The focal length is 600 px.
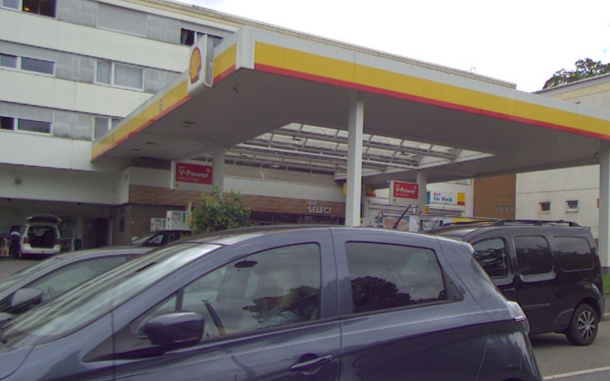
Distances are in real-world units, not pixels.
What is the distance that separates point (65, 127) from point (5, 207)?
643 centimetres

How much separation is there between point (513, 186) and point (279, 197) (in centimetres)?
1518

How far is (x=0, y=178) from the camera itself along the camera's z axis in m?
28.8

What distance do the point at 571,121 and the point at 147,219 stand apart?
62.9 feet

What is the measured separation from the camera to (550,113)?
17.7m

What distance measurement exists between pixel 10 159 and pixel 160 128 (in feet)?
33.6

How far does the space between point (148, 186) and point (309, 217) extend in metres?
8.97

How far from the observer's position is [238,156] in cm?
2895

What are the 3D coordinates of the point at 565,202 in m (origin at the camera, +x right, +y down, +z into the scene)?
(14.94, 0.64, 34.13)

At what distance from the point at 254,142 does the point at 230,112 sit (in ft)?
15.8

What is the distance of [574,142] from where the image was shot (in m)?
22.0

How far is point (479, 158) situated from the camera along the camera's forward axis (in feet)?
86.2

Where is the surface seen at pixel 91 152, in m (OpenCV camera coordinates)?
(-10.20, -1.72, 29.22)

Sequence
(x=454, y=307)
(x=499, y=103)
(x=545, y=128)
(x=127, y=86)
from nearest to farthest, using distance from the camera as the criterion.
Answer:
(x=454, y=307), (x=499, y=103), (x=545, y=128), (x=127, y=86)

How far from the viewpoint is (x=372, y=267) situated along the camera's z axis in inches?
142

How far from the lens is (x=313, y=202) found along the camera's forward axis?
3317 centimetres

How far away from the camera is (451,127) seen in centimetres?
1999

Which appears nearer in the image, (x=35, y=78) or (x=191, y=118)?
(x=191, y=118)

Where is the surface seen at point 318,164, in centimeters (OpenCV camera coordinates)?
(72, -128, 3101)

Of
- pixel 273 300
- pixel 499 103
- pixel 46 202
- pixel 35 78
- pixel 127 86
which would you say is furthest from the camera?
pixel 46 202

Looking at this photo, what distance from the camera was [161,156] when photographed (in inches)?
1168

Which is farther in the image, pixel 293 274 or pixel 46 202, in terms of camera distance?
pixel 46 202

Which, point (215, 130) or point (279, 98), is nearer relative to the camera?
point (279, 98)
